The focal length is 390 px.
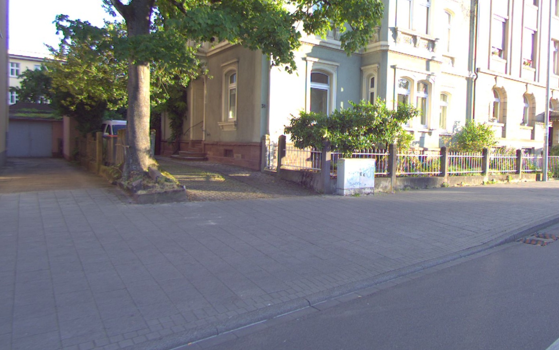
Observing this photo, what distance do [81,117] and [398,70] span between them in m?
15.3

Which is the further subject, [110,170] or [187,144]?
[187,144]

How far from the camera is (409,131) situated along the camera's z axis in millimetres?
15474

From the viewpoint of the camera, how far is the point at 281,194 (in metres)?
9.98

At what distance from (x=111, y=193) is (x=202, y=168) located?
533cm

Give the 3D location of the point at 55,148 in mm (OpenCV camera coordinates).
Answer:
(-14409, -1671, 26578)

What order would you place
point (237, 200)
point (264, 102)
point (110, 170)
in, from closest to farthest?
point (237, 200), point (110, 170), point (264, 102)

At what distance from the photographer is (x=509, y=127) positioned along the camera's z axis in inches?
856

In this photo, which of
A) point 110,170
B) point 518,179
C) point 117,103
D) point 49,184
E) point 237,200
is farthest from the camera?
point 518,179

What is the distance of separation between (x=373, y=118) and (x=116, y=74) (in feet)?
24.4

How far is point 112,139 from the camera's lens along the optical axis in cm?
1289

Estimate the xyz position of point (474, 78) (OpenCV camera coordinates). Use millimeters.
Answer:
(10312, -4890, 19672)

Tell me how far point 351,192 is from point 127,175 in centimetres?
558

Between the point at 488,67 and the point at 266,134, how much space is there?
14.1 metres

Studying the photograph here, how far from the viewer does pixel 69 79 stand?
1106 centimetres

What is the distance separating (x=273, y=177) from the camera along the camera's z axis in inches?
477

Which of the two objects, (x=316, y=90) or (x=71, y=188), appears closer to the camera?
(x=71, y=188)

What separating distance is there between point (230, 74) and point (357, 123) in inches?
271

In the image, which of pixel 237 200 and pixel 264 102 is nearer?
pixel 237 200

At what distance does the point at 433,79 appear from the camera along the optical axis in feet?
52.6

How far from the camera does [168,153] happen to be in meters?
22.9

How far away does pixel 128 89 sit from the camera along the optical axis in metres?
9.41

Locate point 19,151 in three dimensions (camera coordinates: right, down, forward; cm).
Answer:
(-1607, -145, 2573)
